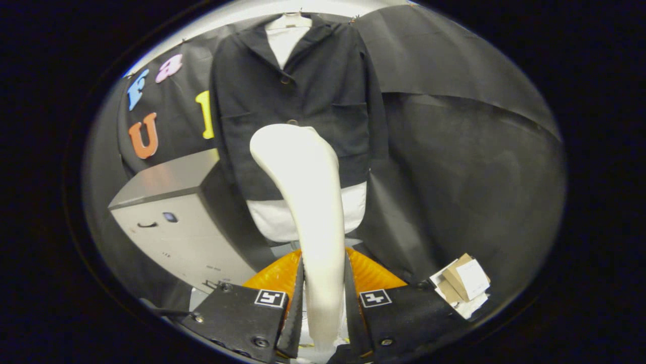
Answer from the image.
Query: Pixel (425, 235): how much farther than pixel (380, 277) in meters? Number only.
Result: 0.560
Query: Pixel (280, 76) is how far from pixel (286, 102) in meters? Number only.
Result: 0.074
Query: Which of pixel (453, 216) and pixel (456, 143) is the camera farther from?
Result: pixel (453, 216)
